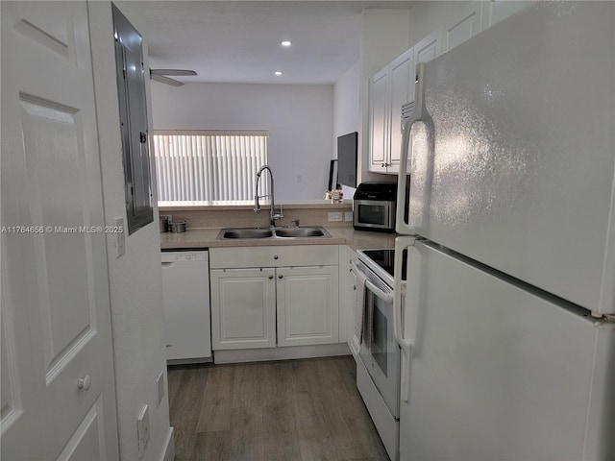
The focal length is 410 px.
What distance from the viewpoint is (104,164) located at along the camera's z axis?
3.93 feet

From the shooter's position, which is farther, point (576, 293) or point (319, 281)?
point (319, 281)

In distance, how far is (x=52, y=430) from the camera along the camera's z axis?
0.84 m

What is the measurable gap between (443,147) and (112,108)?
39.4 inches

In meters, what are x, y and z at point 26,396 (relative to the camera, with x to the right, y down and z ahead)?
(-0.51, 0.30, 0.75)

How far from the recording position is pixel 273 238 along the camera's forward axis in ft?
9.48

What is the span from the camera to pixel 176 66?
532 cm

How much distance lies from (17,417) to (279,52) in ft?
14.7

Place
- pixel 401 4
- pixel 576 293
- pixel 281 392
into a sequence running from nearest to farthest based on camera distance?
1. pixel 576 293
2. pixel 281 392
3. pixel 401 4

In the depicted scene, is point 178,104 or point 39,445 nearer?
point 39,445

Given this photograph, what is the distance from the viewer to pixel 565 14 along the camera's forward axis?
2.09 ft

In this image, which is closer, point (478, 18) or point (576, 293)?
point (576, 293)

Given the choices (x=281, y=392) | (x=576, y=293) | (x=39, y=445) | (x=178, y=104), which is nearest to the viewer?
(x=576, y=293)

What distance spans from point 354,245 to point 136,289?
4.93 feet

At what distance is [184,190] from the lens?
6.75 metres

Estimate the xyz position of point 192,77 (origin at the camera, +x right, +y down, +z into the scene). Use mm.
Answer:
(-1677, -2238, 5984)

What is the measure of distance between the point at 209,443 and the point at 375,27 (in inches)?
123

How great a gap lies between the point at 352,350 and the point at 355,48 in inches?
127

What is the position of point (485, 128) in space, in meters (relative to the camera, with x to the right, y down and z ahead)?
(0.37, -0.21, 0.86)

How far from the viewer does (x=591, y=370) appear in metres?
0.61

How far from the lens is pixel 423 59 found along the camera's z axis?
2365 mm

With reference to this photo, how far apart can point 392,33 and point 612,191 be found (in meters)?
3.12

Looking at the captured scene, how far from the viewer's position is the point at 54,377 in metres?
0.86
